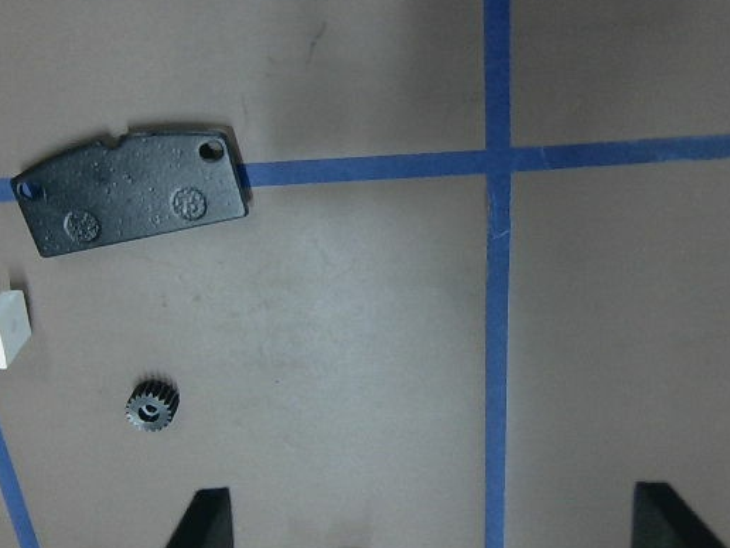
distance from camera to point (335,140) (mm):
264
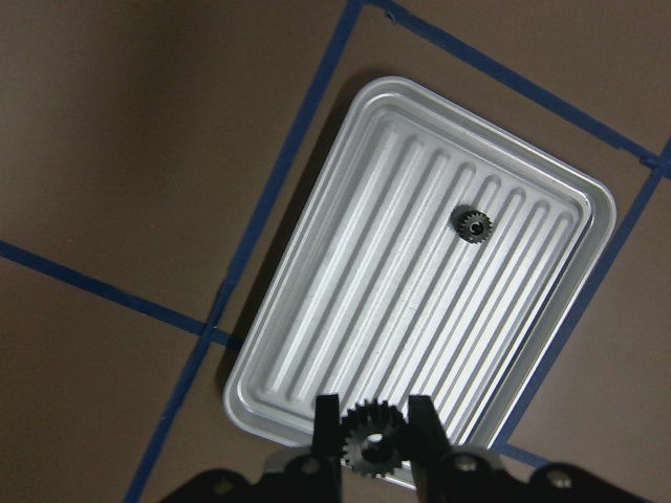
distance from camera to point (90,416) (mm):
338
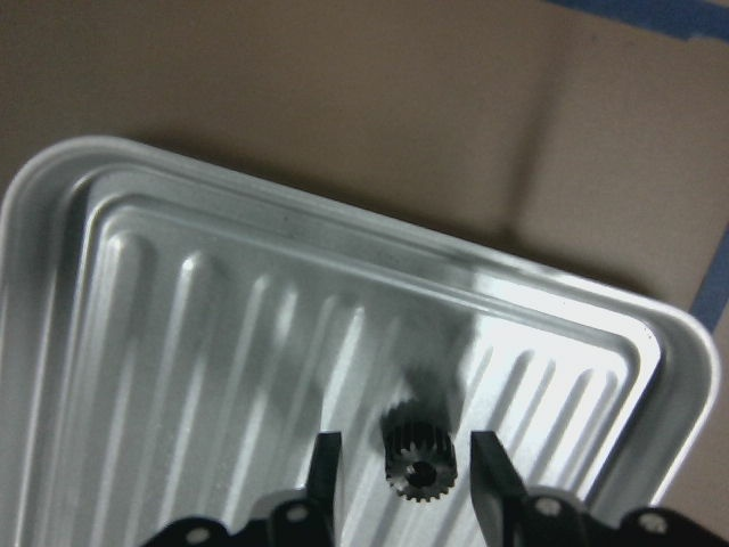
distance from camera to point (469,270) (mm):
146
